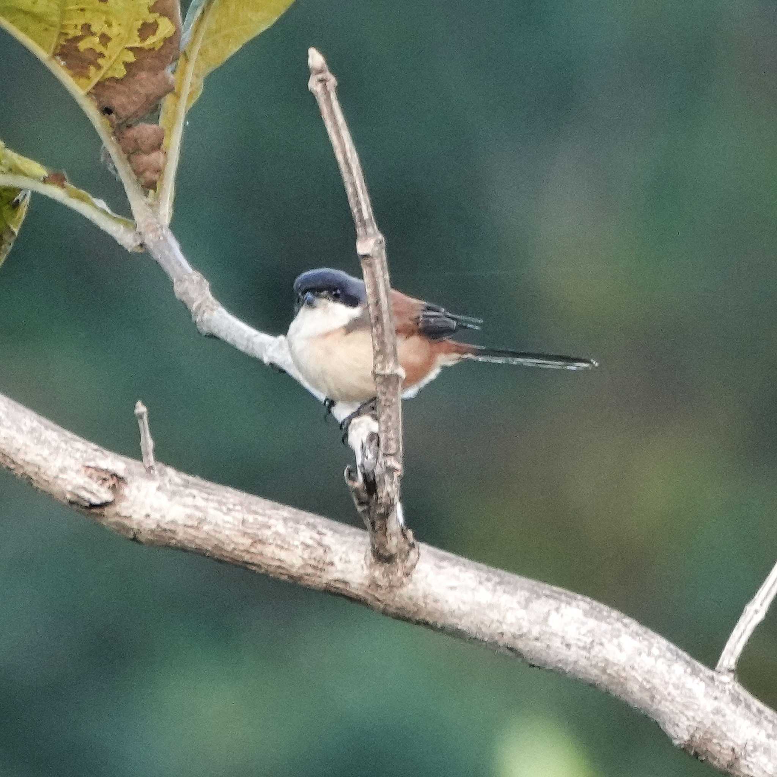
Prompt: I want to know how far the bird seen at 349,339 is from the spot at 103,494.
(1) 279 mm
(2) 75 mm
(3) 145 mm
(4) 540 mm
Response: 1

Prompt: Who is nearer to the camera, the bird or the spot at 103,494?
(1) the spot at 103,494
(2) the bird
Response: 1

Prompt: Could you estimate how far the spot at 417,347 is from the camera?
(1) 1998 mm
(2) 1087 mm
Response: 2

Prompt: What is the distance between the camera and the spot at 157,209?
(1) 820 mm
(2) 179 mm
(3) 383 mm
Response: 1

